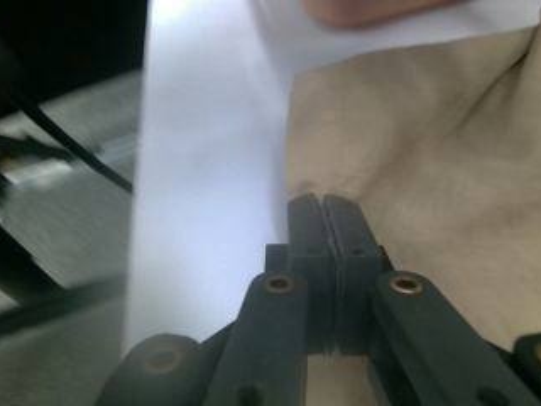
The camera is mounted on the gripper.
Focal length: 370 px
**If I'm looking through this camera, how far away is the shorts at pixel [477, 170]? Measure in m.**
Roughly 0.125 metres from the viewpoint.

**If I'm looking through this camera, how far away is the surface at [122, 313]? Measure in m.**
Roughly 0.281 metres from the viewpoint.

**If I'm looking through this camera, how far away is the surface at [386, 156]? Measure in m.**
Roughly 0.133 metres from the viewpoint.

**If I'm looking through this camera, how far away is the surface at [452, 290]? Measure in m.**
Roughly 0.097 metres from the viewpoint.

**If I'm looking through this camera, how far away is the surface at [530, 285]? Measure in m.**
Roughly 0.094 metres from the viewpoint.

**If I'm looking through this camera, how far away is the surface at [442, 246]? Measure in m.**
Roughly 0.108 metres from the viewpoint.

